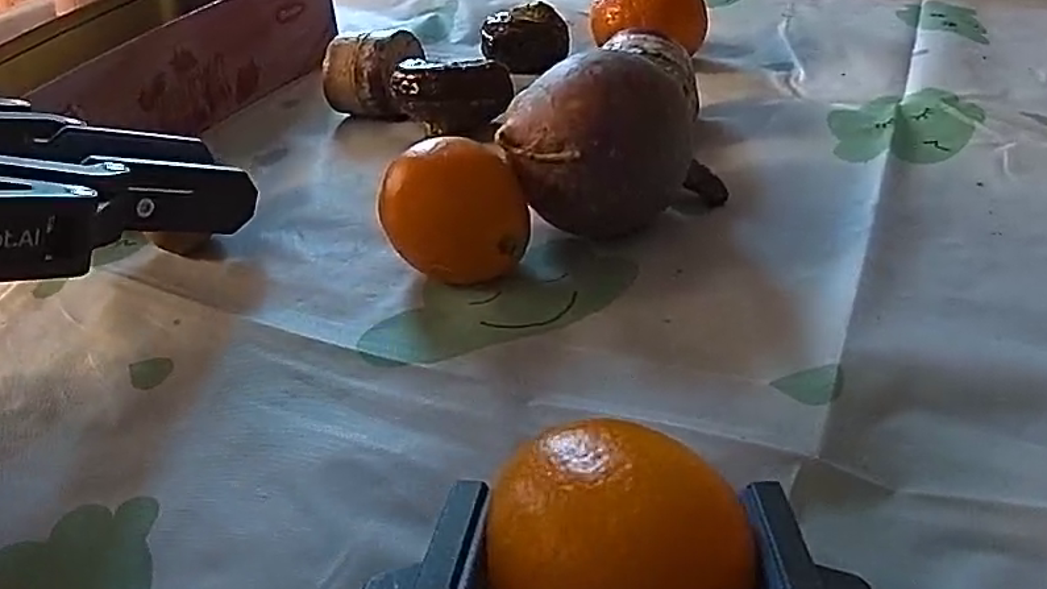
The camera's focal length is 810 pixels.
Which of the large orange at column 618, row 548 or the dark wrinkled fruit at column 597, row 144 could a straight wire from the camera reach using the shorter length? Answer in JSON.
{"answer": "the large orange"}
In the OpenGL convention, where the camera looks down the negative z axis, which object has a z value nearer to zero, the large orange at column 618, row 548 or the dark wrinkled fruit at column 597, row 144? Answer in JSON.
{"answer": "the large orange"}
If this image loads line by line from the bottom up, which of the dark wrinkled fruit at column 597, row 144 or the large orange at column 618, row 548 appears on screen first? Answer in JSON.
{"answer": "the large orange"}
